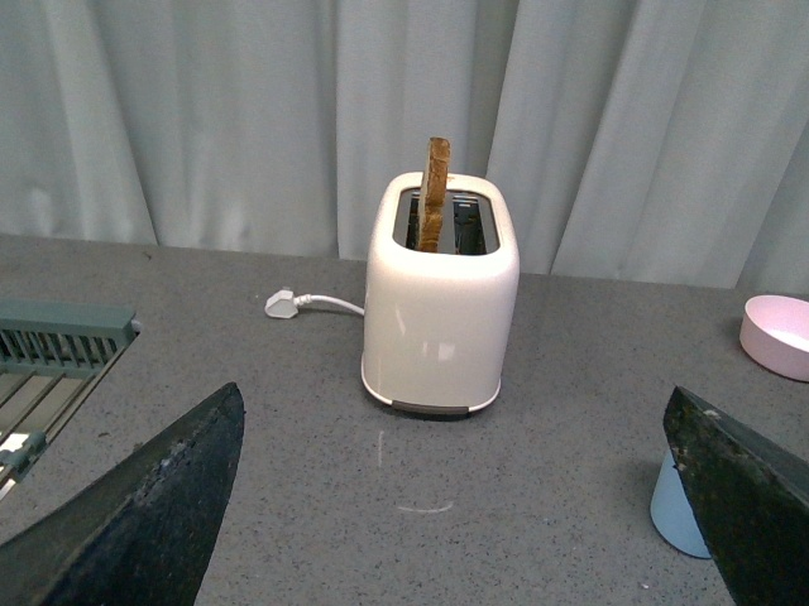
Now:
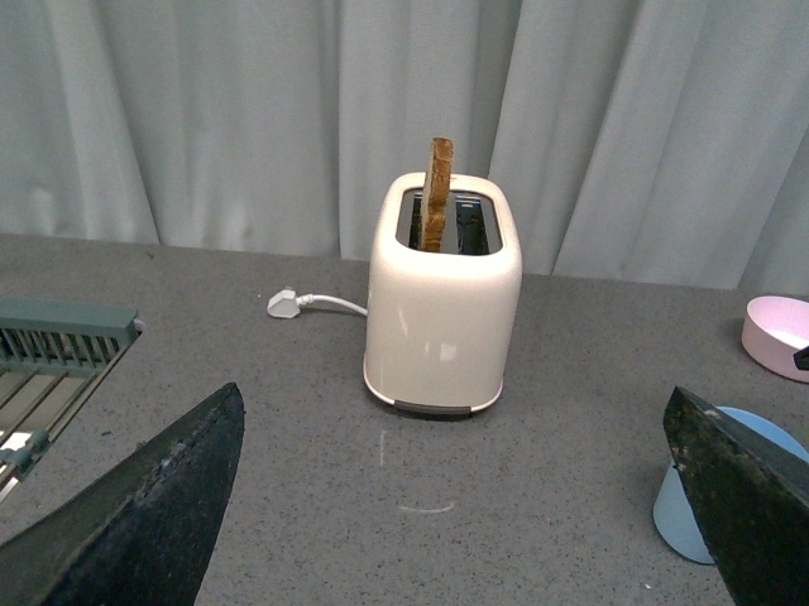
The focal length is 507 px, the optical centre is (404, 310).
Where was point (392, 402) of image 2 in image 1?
[390, 402]
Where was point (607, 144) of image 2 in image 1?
[605, 143]
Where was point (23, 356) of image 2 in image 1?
[20, 357]
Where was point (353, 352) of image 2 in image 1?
[351, 352]
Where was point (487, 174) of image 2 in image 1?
[484, 174]
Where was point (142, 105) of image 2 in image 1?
[139, 105]
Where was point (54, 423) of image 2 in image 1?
[52, 424]
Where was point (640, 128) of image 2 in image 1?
[637, 127]
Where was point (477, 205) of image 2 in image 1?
[474, 204]
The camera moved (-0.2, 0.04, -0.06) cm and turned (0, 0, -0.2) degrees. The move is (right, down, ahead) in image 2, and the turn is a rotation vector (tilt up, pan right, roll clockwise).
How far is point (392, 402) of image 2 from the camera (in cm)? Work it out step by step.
In image 1: (390, 402)
Lens distortion: small
With the camera's turn undone = (390, 402) rotated by (0, 0, 0.2) degrees = (390, 402)
Shift in x = 390 − 392 = -2 px, too small to triangulate
Depth by eye ≈ 46.7 cm
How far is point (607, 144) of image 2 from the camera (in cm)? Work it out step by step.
In image 1: (605, 143)
Lens distortion: small
With the camera's turn undone = (605, 143) rotated by (0, 0, 0.2) degrees = (606, 144)
Shift in x = 606 − 607 = -1 px, too small to triangulate
Depth by eye ≈ 60.4 cm
